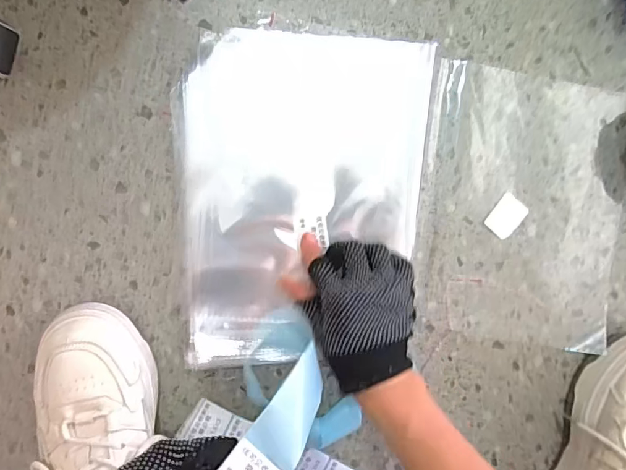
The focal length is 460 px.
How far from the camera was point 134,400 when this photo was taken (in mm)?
364

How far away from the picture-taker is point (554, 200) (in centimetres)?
46.1

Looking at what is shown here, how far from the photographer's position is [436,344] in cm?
45.7

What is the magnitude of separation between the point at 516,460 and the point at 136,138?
0.492 m

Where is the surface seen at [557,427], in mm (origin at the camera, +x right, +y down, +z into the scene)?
(249, 197, 480)

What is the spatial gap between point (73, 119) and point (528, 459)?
1.815ft

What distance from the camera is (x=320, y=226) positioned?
0.420m

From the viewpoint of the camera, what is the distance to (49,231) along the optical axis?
0.399 metres

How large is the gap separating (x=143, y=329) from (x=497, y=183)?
364 millimetres

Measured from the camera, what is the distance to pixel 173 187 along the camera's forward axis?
1.343ft

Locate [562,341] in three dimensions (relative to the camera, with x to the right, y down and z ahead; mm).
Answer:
(250, 107, 471)

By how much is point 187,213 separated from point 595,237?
1.323ft

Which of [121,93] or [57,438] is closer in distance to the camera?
[57,438]

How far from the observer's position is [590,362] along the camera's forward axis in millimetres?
466

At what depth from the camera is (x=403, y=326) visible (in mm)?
376

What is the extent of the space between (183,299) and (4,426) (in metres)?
0.204

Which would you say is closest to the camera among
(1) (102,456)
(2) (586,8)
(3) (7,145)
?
(1) (102,456)

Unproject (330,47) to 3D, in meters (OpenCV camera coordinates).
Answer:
(0.015, -0.171, 0.419)

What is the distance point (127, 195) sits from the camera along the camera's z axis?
0.405 metres

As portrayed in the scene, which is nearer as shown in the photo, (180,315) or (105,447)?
(105,447)

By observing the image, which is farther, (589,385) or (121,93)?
(589,385)

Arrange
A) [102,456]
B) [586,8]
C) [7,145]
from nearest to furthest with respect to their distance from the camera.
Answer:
[102,456], [7,145], [586,8]

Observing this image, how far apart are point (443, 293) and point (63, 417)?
352 mm
